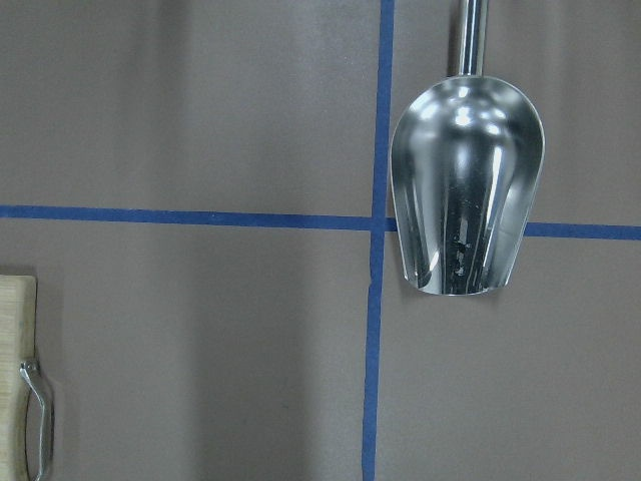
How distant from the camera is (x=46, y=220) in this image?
357 mm

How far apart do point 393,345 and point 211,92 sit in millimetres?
231

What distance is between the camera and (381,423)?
338 millimetres

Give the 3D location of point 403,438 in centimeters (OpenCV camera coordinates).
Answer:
(5.9, 14.5, 33.7)

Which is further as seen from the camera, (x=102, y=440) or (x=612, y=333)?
(x=102, y=440)

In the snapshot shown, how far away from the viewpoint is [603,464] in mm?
327

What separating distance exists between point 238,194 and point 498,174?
18.2cm

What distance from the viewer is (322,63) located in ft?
1.120

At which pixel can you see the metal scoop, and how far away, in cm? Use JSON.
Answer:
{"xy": [466, 190], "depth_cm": 30.0}

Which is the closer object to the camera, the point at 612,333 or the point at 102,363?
the point at 612,333

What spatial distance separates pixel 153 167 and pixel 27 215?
4.22 inches

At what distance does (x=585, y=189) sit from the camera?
1.075ft

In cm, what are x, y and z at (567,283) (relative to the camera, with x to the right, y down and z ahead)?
(17.5, 3.1, 32.9)

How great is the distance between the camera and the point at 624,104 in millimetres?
325

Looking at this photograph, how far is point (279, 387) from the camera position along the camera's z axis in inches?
13.54

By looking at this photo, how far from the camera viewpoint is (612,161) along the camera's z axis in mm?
326

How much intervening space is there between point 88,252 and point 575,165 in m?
0.365
